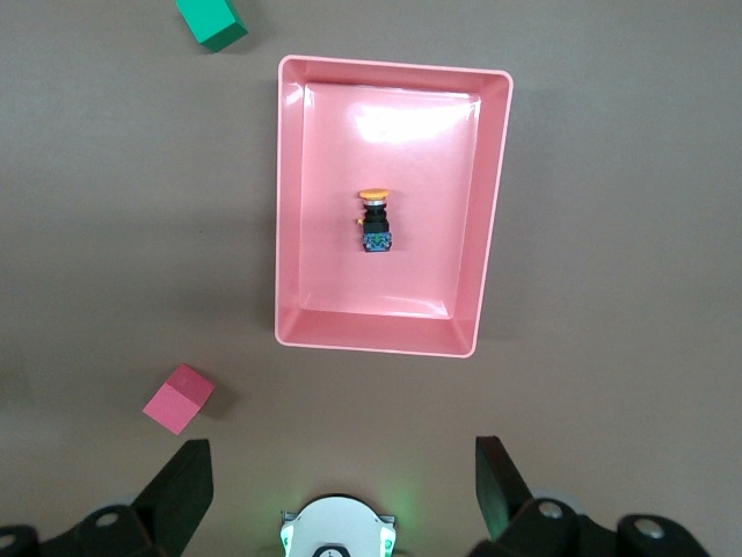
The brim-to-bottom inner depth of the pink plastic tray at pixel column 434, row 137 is 9.5 cm.
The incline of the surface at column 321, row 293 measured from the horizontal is 0°.
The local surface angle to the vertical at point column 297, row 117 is 6°.
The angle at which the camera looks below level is 74°.
